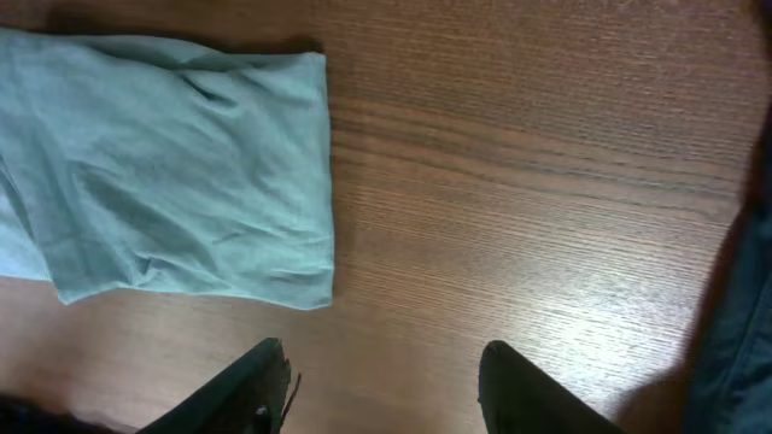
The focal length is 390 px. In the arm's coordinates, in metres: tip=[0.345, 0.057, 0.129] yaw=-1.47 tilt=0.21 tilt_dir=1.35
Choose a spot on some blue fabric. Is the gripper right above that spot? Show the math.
Blue fabric: at (164, 133)
Going straight down, the gripper lands at: (433, 192)
Gap right in the image ≈ -0.158 m
Gap up in the image ≈ 0.029 m
Image right, in the arm's axes = (cos(yaw), sin(yaw)) = (cos(-1.47), sin(-1.47)) = (0.101, -0.995)
Image up, in the arm's axes = (-sin(yaw), cos(yaw)) = (0.995, 0.101)
Move = gap right × image right + gap up × image up = -0.158 × (0.101, -0.995) + 0.029 × (0.995, 0.101) = (0.013, 0.160) m
Goal = tip + move = (0.345, 0.057) + (0.013, 0.160) = (0.358, 0.217) m
Length of the move = √(0.013² + 0.160²) = 0.161 m
Lined up (within 0.02 m)? 0.161 ≥ 0.02, so no
